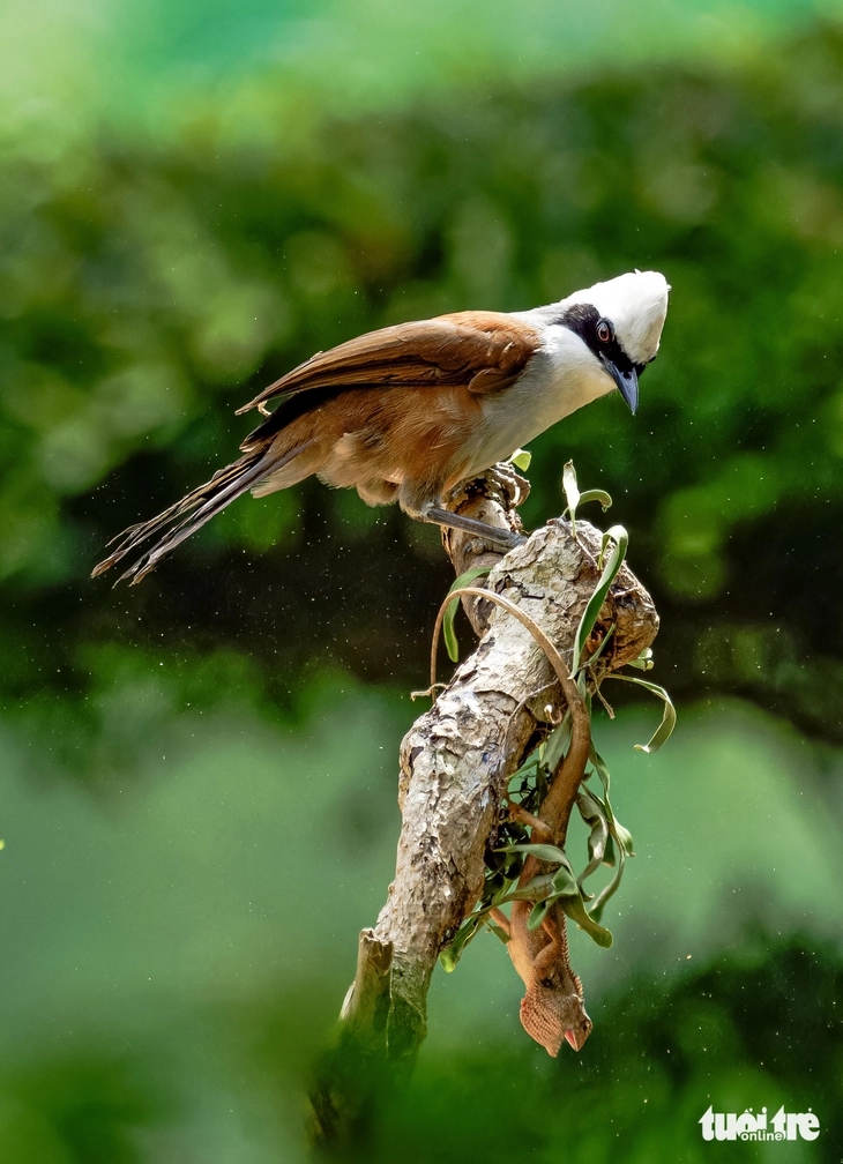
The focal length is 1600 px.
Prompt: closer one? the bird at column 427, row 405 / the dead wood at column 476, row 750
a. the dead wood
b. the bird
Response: a

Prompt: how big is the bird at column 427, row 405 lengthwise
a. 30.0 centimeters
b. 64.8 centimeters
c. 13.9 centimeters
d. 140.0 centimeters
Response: a

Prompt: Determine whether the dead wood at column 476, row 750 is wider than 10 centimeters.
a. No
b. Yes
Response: a

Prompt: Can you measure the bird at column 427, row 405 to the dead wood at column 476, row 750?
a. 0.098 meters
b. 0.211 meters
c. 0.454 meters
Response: b

